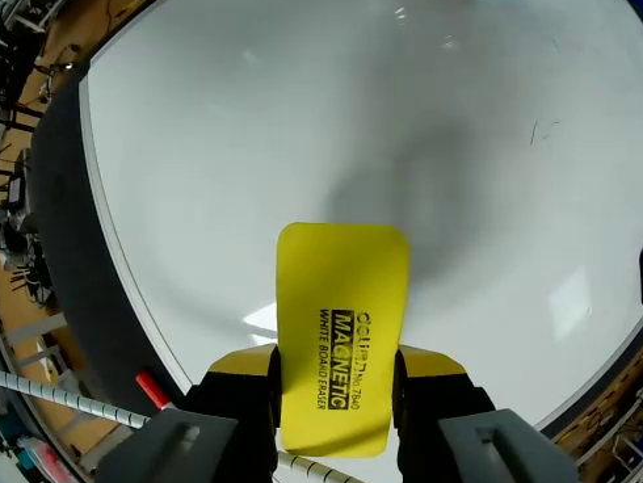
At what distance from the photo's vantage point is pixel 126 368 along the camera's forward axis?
20.6 cm

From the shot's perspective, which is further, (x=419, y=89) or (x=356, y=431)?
(x=419, y=89)

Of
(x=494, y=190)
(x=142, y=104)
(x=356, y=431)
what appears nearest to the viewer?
(x=356, y=431)

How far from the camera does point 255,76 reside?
0.17 metres

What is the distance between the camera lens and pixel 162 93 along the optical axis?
178 millimetres

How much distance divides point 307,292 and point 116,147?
8.75 inches

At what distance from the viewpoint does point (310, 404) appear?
0.10 meters

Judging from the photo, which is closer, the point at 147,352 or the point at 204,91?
the point at 204,91

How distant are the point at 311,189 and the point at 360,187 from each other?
30 millimetres

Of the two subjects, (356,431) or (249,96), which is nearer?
(356,431)

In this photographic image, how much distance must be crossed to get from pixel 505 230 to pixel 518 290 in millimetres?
47

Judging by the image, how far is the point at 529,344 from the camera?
0.16m

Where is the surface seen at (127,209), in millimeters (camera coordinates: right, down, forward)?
(-161, -24, 187)

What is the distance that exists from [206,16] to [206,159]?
14.4cm

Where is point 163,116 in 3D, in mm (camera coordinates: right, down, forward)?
(-128, -98, 179)

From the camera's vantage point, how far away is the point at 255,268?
178mm

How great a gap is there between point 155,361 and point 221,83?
0.24 metres

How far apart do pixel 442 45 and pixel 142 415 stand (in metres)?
0.45

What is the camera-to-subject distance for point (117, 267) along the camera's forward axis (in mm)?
192

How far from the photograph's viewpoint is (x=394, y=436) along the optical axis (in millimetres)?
176

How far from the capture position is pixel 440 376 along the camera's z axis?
81 millimetres

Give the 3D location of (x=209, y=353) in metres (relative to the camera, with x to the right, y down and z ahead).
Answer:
(-0.086, 0.086, 0.187)

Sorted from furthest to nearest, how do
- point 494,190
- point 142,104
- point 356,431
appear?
point 142,104 → point 494,190 → point 356,431
